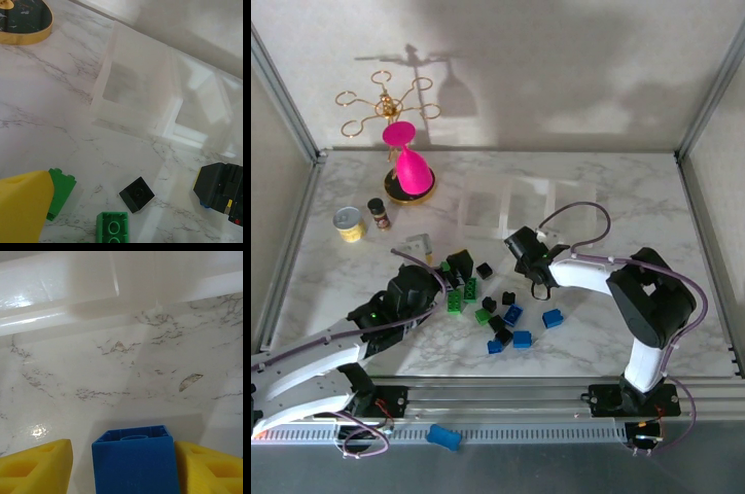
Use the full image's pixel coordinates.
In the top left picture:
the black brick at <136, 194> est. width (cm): 3.6
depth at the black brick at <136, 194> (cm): 25.3
